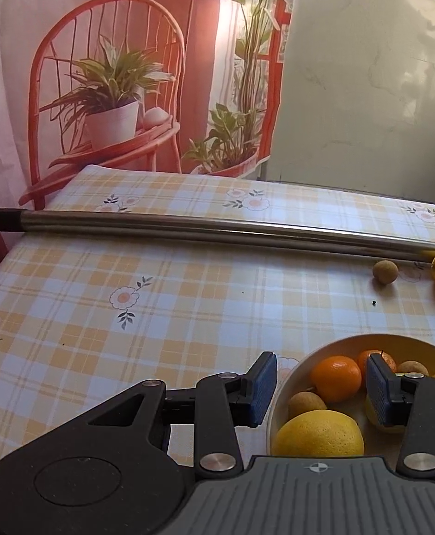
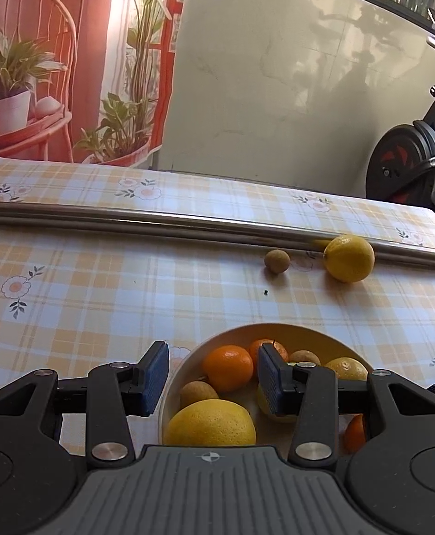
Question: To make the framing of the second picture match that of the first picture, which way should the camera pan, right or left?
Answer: left

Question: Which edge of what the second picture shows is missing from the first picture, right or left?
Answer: right

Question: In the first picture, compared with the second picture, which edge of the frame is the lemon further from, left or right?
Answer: left

